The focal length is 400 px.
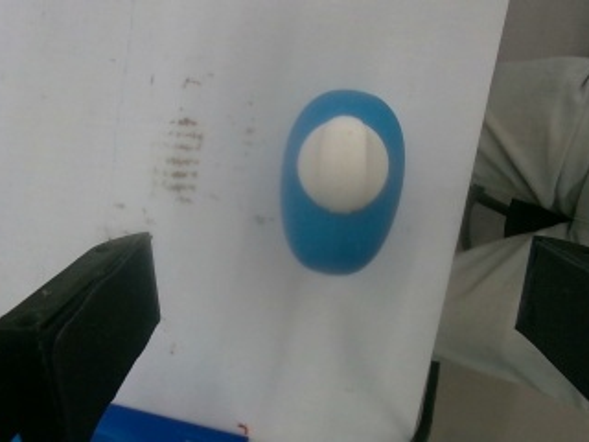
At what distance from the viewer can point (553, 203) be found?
1.522 feet

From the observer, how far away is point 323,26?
0.32m

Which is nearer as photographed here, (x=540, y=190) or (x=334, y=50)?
(x=334, y=50)

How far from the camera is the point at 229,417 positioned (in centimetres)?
35.3

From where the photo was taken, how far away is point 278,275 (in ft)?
1.11

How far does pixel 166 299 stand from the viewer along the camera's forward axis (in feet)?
1.15

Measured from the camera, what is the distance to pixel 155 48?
0.34 m

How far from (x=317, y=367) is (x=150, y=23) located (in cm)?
32.5

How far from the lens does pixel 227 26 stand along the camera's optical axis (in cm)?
32.8

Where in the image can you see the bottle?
(343, 181)

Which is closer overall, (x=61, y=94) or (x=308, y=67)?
(x=308, y=67)

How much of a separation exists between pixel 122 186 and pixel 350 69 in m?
0.22

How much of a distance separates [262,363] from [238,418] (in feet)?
0.18

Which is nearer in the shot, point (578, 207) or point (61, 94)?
point (61, 94)

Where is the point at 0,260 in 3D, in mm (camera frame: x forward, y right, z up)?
(367, -272, -37)

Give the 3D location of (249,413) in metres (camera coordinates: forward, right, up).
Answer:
(0.351, -0.040, -0.170)

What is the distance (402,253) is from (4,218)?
35.7 centimetres

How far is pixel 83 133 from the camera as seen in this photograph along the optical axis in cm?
34.8
